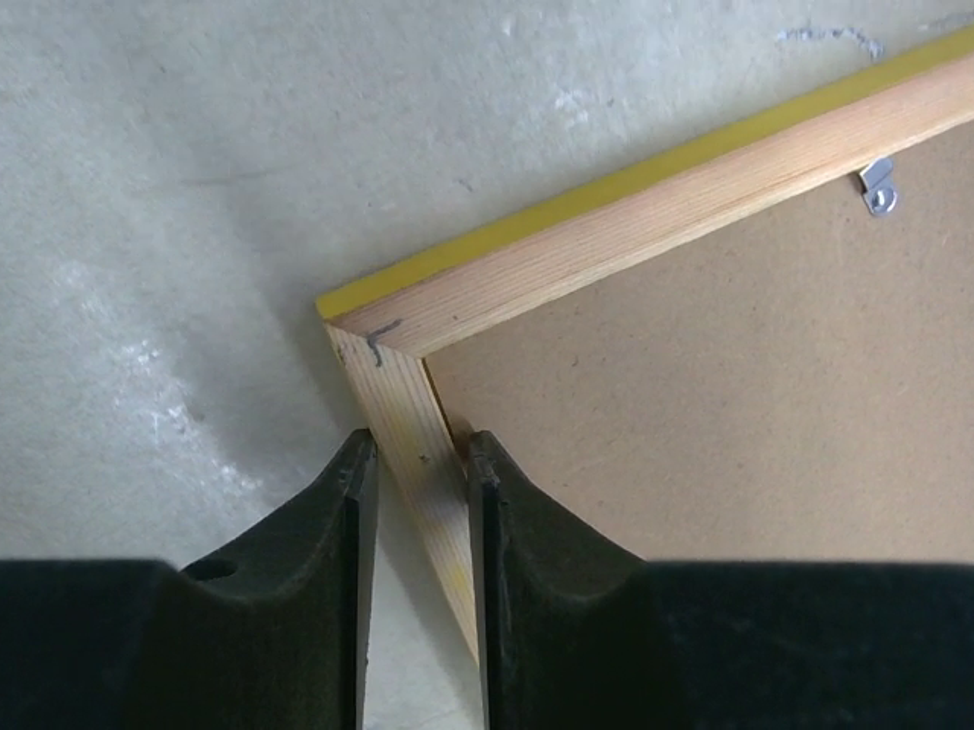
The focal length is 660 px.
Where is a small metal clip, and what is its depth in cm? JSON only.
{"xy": [877, 174], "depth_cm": 15.4}
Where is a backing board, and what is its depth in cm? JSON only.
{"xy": [783, 399], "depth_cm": 17.2}
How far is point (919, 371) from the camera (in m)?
0.18
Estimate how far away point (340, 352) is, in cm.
13.9
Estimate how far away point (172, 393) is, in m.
0.14
